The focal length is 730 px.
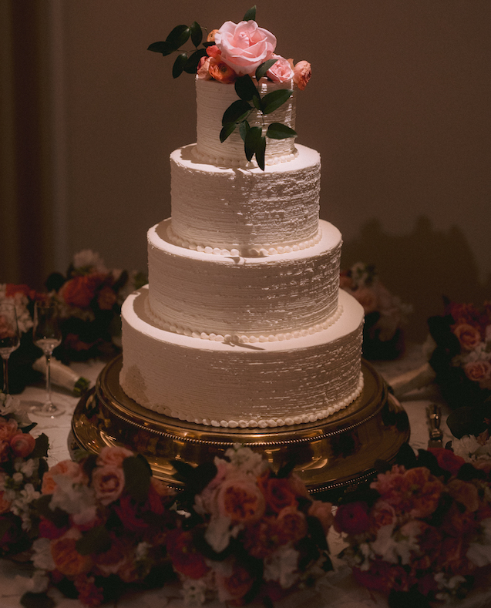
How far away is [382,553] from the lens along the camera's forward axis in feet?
7.13

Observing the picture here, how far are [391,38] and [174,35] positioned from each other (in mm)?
1880

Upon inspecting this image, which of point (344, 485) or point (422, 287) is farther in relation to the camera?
point (422, 287)

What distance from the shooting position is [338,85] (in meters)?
4.30

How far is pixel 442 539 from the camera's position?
2.21 metres

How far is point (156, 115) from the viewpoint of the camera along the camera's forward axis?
4703 mm

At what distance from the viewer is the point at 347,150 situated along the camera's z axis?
4.42 metres

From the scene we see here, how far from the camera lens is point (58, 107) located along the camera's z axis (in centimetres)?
496

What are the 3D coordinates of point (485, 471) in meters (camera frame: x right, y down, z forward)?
(0.81, 0.56, 2.44)

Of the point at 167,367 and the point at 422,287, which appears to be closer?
the point at 167,367

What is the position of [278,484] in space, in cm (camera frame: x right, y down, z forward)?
(10, 54, 219)

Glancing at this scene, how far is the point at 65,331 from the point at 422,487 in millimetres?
2246

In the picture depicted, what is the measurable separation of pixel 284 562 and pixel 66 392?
6.16ft

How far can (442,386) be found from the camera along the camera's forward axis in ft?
11.7

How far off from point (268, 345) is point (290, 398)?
22 cm

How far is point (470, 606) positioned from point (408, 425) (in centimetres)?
90

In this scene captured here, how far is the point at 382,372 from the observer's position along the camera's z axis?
3.90 meters

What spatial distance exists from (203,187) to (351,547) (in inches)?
51.4

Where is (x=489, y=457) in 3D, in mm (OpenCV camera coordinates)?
(839, 527, 2504)

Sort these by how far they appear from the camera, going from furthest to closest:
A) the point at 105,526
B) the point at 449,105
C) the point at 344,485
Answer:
the point at 449,105, the point at 344,485, the point at 105,526

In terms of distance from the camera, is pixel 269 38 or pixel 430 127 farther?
pixel 430 127

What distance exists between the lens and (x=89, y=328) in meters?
3.84

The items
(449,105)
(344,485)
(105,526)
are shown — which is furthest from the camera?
(449,105)
